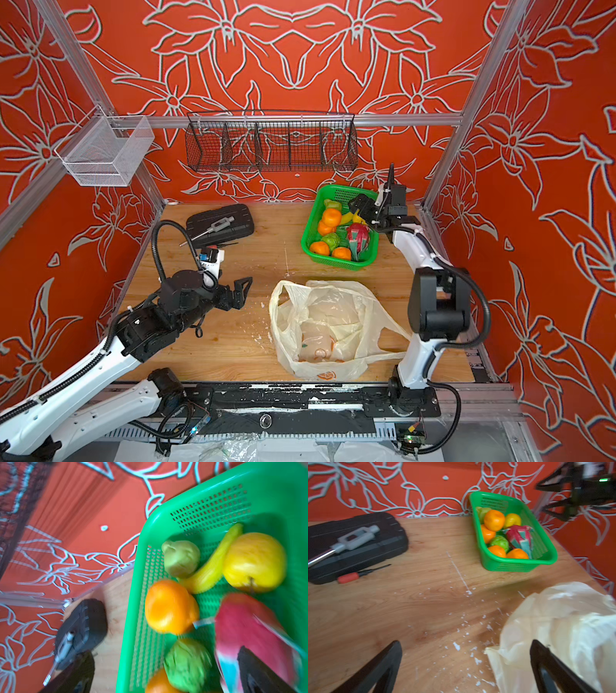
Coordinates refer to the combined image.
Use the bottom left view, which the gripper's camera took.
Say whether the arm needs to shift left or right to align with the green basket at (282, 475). right
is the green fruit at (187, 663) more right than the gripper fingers yes
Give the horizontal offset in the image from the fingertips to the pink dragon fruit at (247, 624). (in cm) right 8.9cm
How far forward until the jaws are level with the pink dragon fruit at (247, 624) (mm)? 59mm
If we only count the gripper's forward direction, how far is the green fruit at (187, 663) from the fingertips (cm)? 7.5cm
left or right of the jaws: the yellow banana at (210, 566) right
